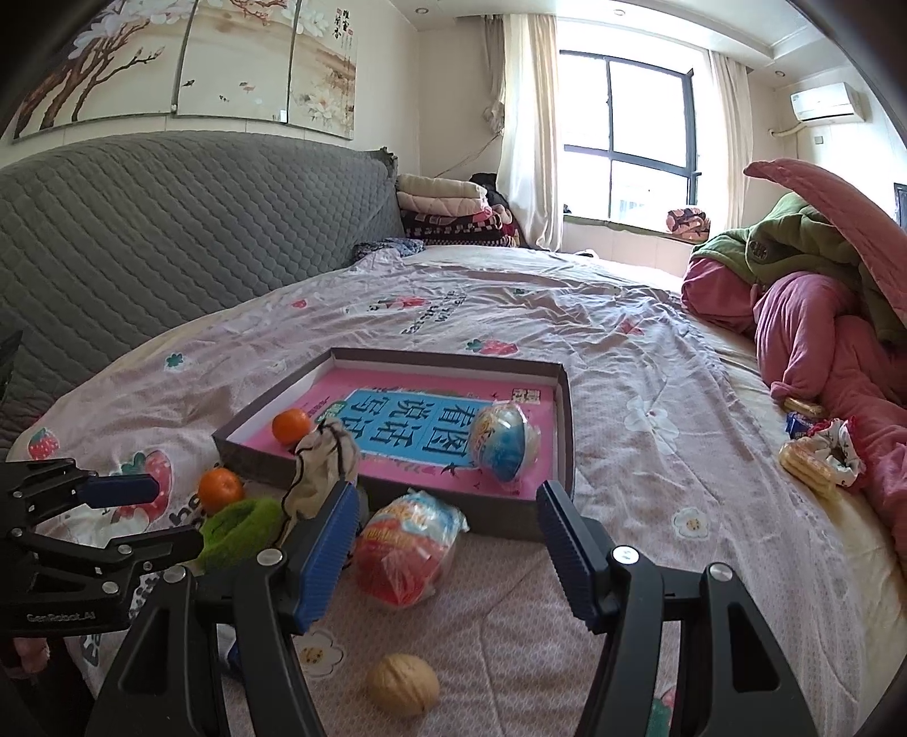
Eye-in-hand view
The distance separating the red snack bag at [409, 553] and the blue-and-white ball at [502, 440] is roughly 11cm.
In the comparison between the blue-and-white ball and the walnut, the closer to the camera is the walnut.
The red snack bag sits 15cm from the camera.
